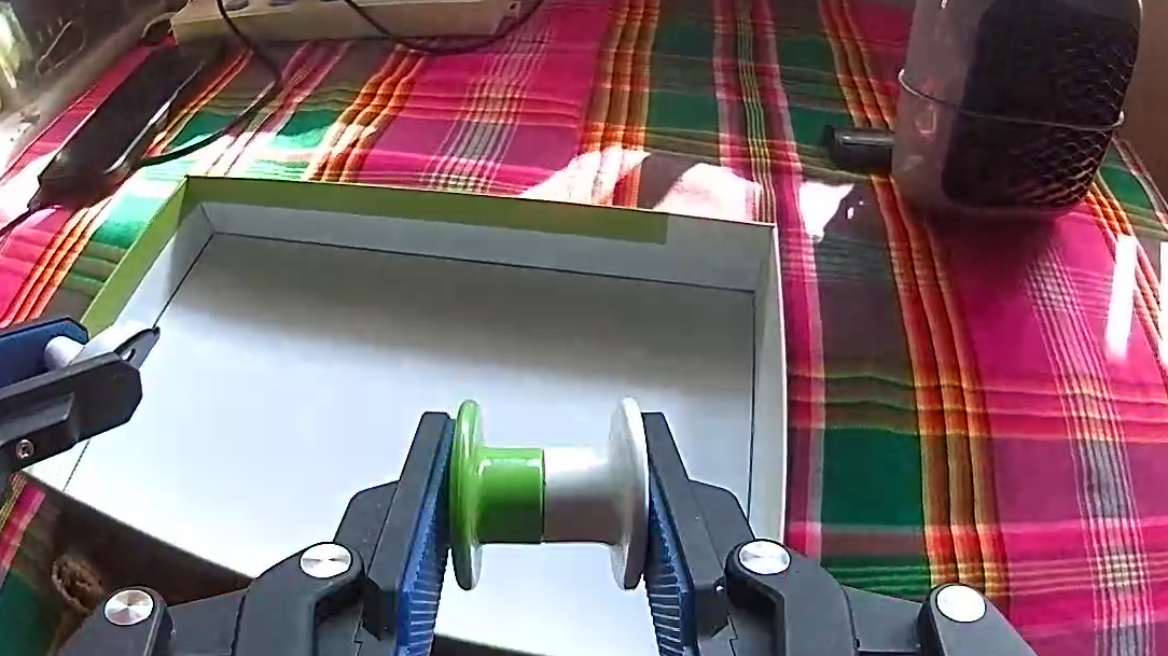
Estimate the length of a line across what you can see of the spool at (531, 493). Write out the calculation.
Actual size ≈ 3.0 cm
Endpoints: (449, 493), (648, 493)
Apparent size = 648 - 449 = 199 px
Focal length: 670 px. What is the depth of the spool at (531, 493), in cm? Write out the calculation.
Depth = focal length * actual size / apparent size = 670 * 3.0 / 199 = 10.1 cm
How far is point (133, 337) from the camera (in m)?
0.154
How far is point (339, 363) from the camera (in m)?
0.229
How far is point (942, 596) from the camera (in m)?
0.065
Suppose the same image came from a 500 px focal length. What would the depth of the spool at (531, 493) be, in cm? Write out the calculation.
Depth = focal length * actual size / apparent size = 500 * 3.0 / 199 = 7.5 cm
